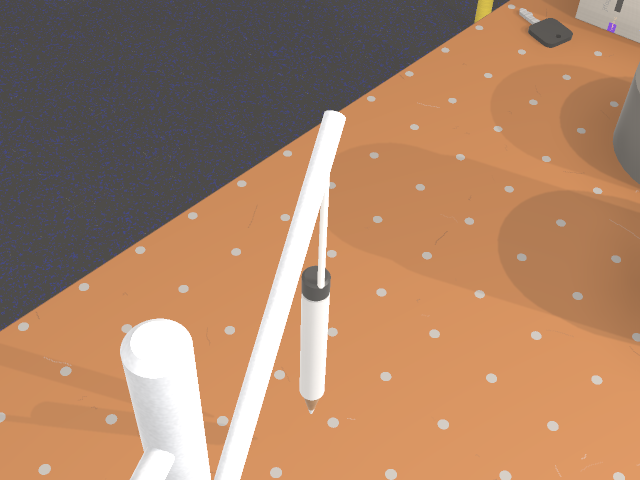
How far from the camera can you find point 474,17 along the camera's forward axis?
5.994 feet

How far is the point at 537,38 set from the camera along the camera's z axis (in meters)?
0.616

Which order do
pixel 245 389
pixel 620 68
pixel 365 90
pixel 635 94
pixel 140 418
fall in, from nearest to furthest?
pixel 140 418 → pixel 245 389 → pixel 635 94 → pixel 620 68 → pixel 365 90

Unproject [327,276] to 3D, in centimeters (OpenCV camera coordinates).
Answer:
(0.3, 1.3, 32.3)

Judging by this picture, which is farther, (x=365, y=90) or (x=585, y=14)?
(x=365, y=90)

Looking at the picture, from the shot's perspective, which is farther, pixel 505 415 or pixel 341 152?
pixel 341 152

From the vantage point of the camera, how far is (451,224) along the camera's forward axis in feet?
1.660

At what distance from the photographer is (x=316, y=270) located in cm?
32.5

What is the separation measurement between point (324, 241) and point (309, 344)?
0.060 metres

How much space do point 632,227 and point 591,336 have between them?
83 mm

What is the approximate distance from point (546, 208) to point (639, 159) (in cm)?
6.1

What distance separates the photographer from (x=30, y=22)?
5.830ft

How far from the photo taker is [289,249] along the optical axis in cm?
25.8

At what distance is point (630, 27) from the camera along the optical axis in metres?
0.614

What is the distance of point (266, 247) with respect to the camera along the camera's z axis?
0.491m

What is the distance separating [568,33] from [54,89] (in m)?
1.222

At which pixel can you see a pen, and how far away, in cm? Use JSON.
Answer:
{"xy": [313, 335], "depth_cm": 34.2}

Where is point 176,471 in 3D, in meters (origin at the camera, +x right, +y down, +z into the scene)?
(-0.028, 0.045, 0.181)
